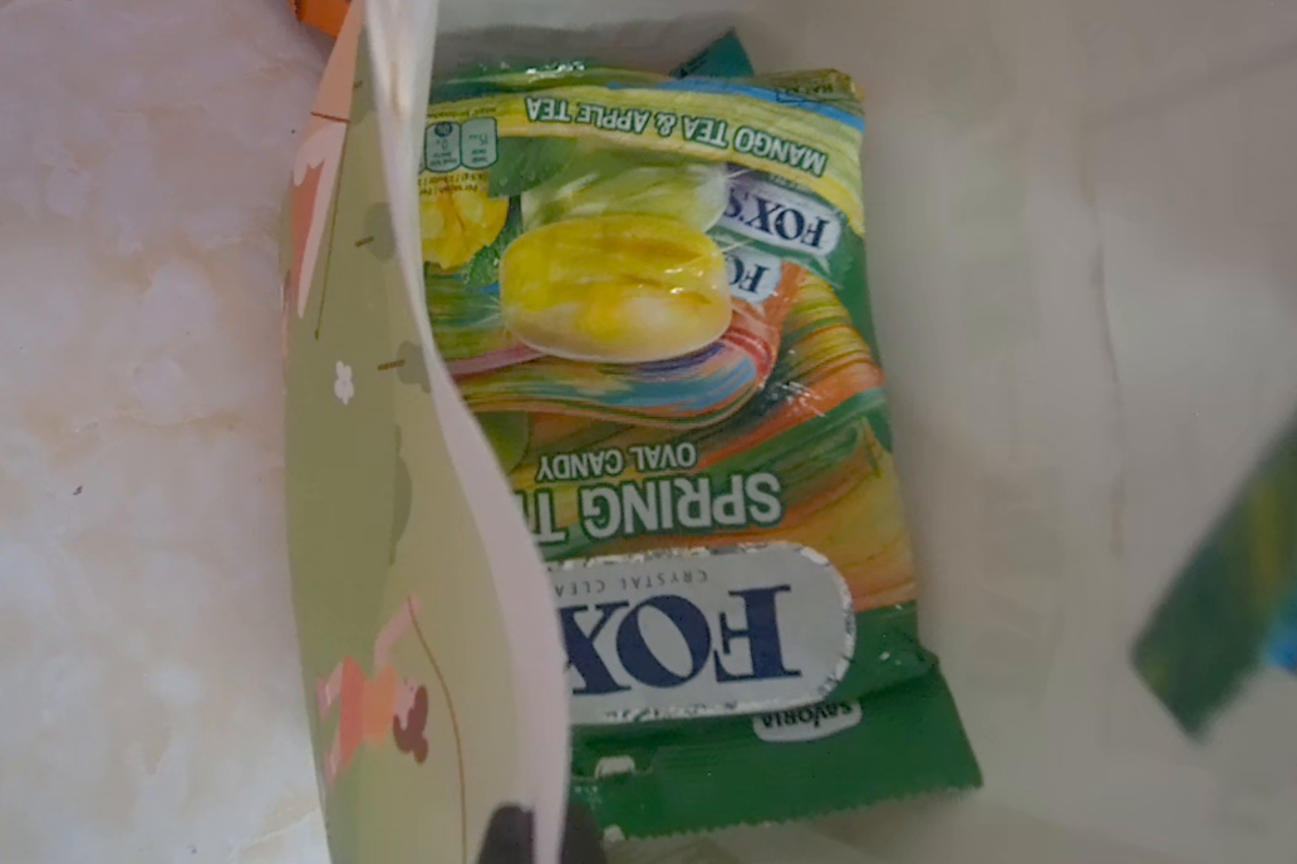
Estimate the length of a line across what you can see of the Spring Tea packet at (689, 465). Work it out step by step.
True size: about 15.9 cm
Opposite edges: (621, 71), (752, 822)
Size in pixels = sqrt((752 - 621)^2 + (822 - 71)^2) = 762 px
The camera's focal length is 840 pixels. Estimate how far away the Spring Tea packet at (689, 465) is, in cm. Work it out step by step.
Distance from the camera = focal length * true size / size in pixels = 840 * 15.9 / 762 = 17.5 cm
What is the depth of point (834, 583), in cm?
18.7
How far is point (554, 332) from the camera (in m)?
0.176
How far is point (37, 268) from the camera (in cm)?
28.4
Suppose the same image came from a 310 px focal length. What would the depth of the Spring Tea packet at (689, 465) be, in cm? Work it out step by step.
Distance from the camera = focal length * true size / size in pixels = 310 * 15.9 / 762 = 6.5 cm
